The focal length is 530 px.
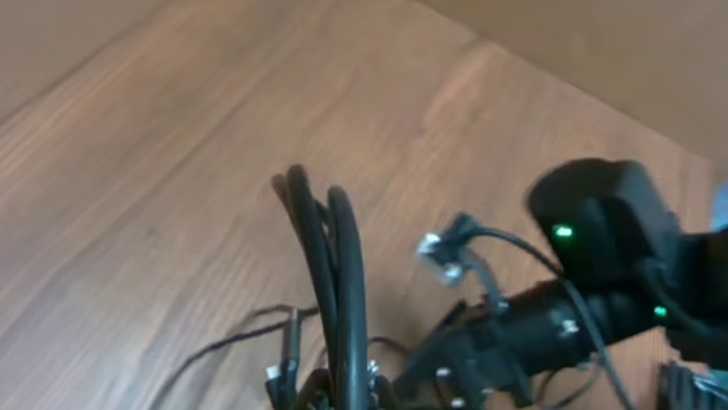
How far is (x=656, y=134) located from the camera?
33.74 inches

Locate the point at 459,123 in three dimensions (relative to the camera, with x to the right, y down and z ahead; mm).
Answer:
(131, -113, 737)

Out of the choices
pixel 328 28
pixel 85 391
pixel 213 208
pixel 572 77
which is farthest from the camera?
pixel 572 77

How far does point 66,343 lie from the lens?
44.3 cm

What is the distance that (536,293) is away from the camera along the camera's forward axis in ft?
1.229

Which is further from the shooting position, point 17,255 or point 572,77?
point 572,77

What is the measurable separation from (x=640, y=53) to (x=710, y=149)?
20.5 cm

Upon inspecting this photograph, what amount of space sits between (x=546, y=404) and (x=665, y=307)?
26.5 centimetres

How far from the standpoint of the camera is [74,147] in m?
0.548

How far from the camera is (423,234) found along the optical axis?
615 millimetres

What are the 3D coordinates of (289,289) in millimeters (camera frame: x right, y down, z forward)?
(-74, 85, 529)

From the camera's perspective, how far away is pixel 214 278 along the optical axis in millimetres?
512

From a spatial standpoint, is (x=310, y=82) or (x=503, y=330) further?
(x=310, y=82)

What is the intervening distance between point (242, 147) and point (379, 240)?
0.189m

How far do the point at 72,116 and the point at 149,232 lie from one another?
16.7cm

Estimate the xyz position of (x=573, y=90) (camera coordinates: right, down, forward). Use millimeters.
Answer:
(337, -184, 859)

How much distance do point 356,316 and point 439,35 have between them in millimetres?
809

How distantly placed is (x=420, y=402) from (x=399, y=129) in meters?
0.411

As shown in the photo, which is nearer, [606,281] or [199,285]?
[606,281]

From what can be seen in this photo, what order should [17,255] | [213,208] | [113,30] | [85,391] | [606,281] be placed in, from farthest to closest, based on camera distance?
[113,30], [213,208], [17,255], [85,391], [606,281]

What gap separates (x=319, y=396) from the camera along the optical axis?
8.0cm

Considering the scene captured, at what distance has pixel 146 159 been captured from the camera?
22.19 inches

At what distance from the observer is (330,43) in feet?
2.476
